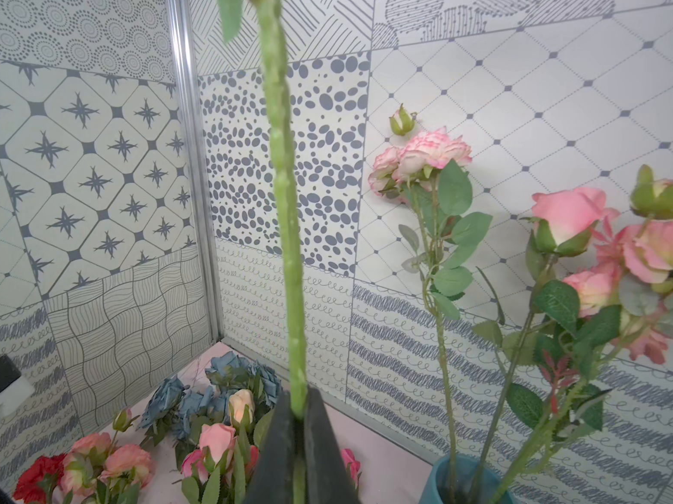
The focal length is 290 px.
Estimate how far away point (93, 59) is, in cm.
48.0
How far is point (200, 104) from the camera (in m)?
0.628
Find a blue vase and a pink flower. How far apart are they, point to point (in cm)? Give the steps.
Blue vase: at (465, 463), depth ≈ 28.5 cm
Pink flower: at (129, 461), depth ≈ 43.8 cm
Difference in the image plane ≈ 43.2 cm
Depth difference = 43.8 - 28.5 = 15.3 cm
Distance = sqrt(difference in the image plane^2 + depth difference^2) = sqrt(43.2^2 + 15.3^2) = 45.8 cm
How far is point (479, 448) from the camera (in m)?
0.472
